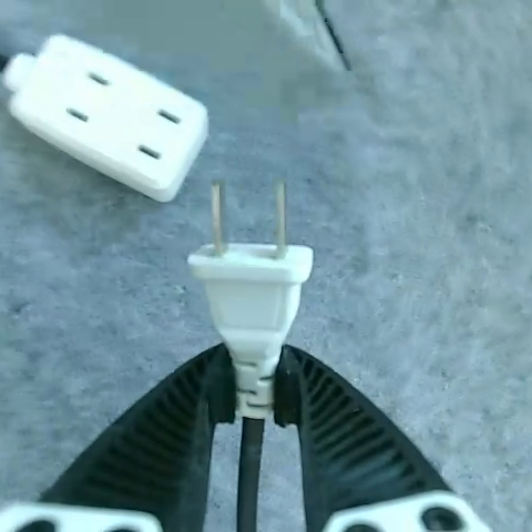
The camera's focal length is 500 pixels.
<question>teleop here, will the white outlet socket fit between the pads at 5 centimeters open?</question>
<answer>yep</answer>
<question>Estimate depth: the white outlet socket. Report lengths in cm. Leave out the unit.</question>
<answer>14.0</answer>
<question>how far is it the white two-prong plug at column 249, row 283 to the white outlet socket at column 109, row 111
Report lengths in cm. Leave out the unit.</question>
<answer>6.9</answer>
